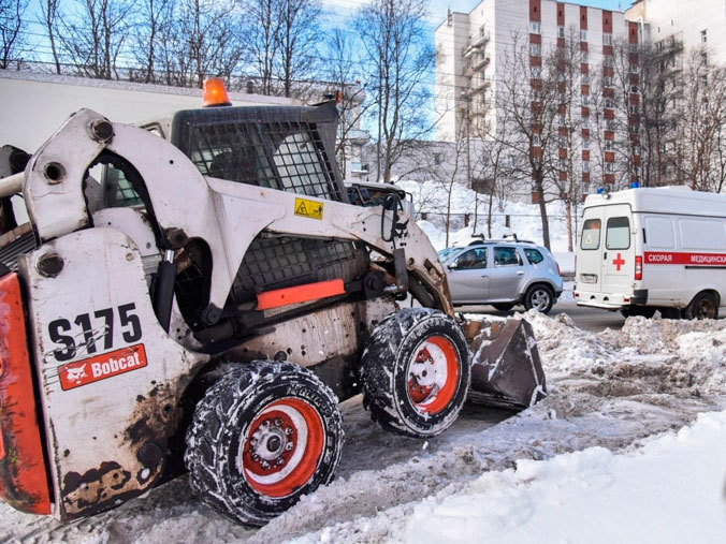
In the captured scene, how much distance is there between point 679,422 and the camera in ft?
15.1

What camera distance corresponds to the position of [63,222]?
112 inches

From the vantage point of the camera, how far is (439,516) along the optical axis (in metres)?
2.77

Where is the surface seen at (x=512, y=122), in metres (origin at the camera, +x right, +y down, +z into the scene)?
(7.79, -7.77, 31.00)

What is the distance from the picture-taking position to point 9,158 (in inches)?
154

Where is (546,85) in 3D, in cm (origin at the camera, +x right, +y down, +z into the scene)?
(875, -893, 2847)

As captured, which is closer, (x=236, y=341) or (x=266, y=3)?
(x=236, y=341)

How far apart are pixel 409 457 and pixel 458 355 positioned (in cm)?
86

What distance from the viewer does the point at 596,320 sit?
12180 mm

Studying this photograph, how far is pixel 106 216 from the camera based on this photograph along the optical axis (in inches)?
121

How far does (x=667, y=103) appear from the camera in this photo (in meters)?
34.5

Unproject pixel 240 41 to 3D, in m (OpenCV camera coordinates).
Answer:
(-4.56, -8.57, 22.11)

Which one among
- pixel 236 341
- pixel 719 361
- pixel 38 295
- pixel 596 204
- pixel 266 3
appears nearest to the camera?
pixel 38 295

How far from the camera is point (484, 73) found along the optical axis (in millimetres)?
56781

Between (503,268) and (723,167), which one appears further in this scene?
(723,167)

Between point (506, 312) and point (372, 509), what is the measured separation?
10914mm

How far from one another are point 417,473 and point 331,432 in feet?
1.95

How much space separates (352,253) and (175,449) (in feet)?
6.11

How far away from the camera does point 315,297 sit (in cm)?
389

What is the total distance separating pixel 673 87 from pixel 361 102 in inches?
830

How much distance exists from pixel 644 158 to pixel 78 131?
37.4 meters

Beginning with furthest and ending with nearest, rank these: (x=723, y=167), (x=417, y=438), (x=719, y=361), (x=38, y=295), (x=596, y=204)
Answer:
(x=723, y=167) → (x=596, y=204) → (x=719, y=361) → (x=417, y=438) → (x=38, y=295)

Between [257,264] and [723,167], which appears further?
[723,167]
